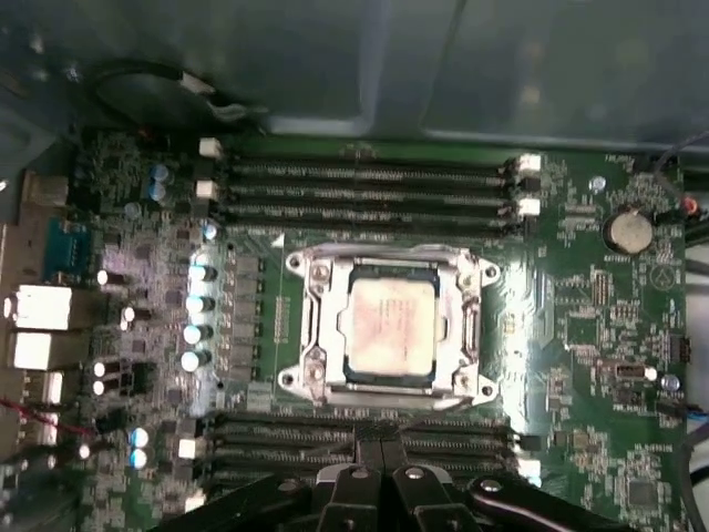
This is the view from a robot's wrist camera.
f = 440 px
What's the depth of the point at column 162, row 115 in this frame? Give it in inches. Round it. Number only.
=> 8
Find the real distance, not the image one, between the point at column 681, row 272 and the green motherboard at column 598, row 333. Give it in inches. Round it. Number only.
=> 2
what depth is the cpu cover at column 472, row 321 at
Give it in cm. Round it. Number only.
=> 20
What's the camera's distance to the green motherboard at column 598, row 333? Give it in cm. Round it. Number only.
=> 21
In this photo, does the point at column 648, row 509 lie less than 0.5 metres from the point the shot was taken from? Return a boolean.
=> True
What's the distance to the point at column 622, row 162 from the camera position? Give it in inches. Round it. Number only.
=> 9
